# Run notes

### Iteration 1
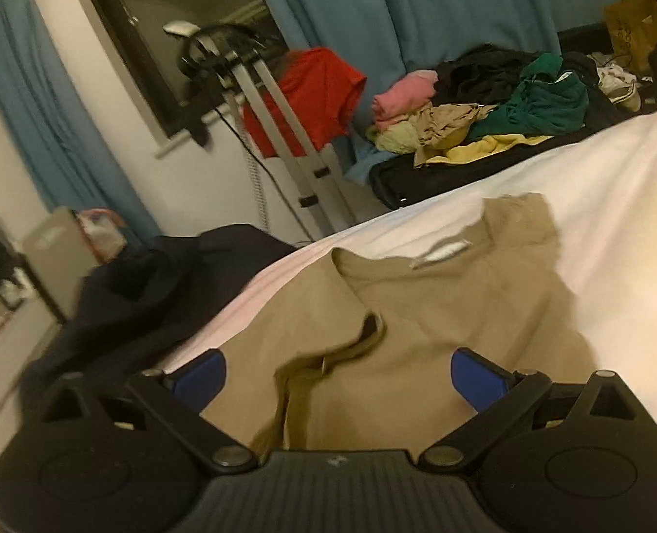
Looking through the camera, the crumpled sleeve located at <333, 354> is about 10.0 inches away.
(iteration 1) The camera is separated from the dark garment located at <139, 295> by 14.3 inches.

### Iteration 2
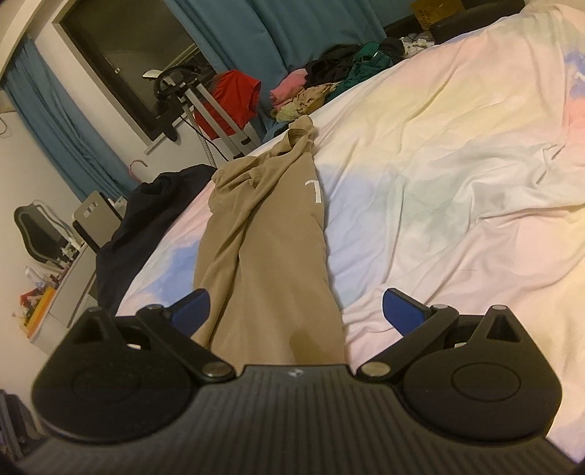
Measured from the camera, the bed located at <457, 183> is 10.4 inches away.
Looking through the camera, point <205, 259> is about 16.5 inches away.
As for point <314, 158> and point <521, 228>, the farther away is point <314, 158>.

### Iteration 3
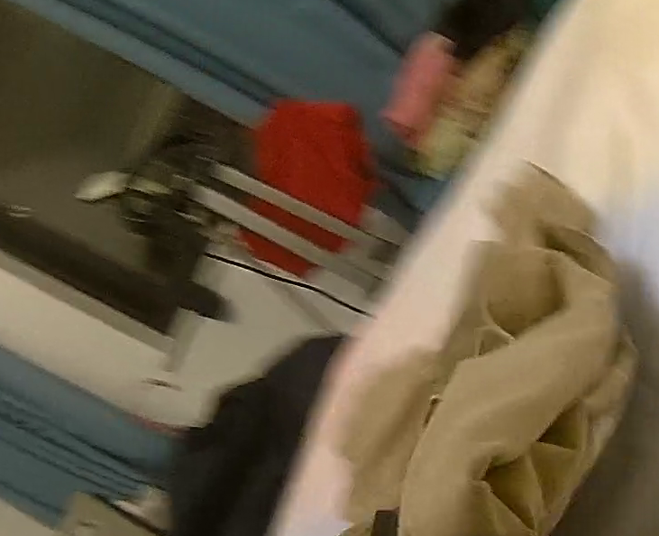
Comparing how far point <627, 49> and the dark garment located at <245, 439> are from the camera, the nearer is point <627, 49>.
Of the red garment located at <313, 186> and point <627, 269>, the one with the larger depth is the red garment located at <313, 186>.
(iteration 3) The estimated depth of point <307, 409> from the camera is 29.0 inches.
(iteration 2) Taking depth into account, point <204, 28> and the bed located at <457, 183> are 61.7 inches apart.
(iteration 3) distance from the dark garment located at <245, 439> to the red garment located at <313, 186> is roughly 30.3 inches
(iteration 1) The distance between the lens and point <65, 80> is 46.3 inches.
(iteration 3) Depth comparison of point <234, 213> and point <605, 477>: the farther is point <234, 213>.
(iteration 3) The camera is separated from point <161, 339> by 77.7 inches.
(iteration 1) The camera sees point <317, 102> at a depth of 37.1 inches.
